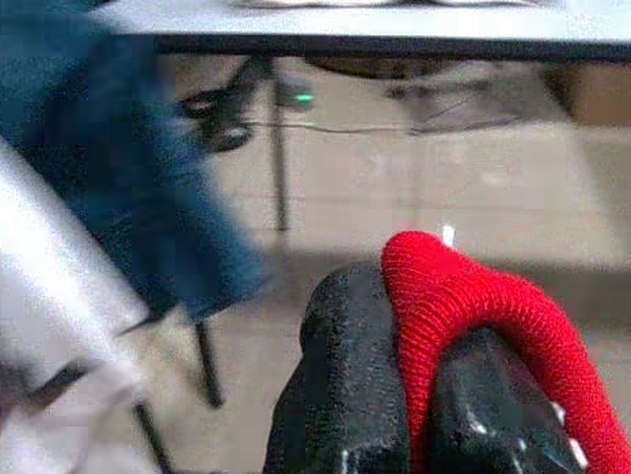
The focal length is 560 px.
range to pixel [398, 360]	2.5 in
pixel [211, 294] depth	19.0 in
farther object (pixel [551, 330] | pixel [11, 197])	Pixel [11, 197]
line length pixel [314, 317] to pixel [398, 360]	0.8 in
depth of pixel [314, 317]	3.1 in
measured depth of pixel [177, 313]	19.5 in
